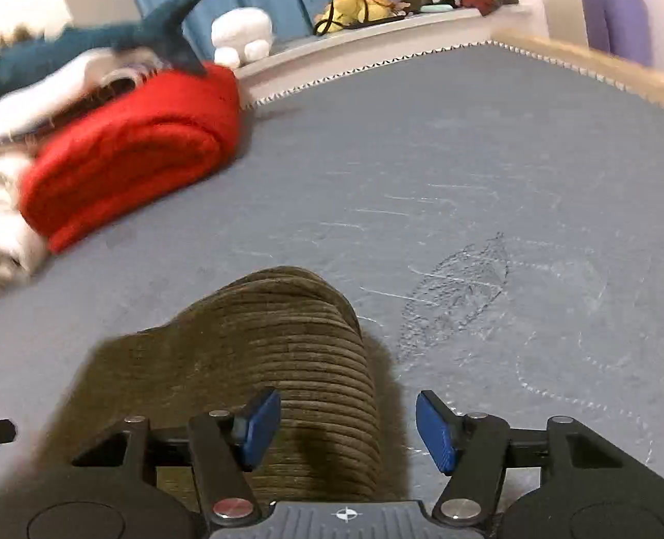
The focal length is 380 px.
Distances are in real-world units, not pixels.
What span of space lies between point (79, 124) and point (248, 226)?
0.59 m

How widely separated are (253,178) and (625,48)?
3.556 feet

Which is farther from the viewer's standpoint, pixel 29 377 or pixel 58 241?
pixel 58 241

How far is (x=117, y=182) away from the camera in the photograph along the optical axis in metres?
0.78

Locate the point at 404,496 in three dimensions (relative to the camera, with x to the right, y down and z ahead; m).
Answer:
(0.047, 0.149, 0.220)

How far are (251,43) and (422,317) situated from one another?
1.21m

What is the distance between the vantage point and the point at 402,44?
1139 mm

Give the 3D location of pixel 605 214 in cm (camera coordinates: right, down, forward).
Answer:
(30.5, -7.0, 35.2)

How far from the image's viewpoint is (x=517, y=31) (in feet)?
3.50

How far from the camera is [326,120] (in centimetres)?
85.5

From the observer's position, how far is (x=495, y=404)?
24.8 cm

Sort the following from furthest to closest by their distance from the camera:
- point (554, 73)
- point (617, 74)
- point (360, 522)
point (554, 73) → point (617, 74) → point (360, 522)

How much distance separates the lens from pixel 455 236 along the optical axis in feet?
1.33

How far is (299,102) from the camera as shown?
1.08 meters

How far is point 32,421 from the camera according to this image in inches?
15.78

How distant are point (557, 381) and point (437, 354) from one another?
101 mm

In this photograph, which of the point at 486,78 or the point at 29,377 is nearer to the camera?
the point at 29,377

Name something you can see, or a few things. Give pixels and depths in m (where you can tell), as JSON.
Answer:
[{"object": "plush shark", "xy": [93, 38], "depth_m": 0.736}, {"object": "folded red blanket", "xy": [136, 151], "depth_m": 0.716}, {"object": "pants", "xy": [270, 351]}]
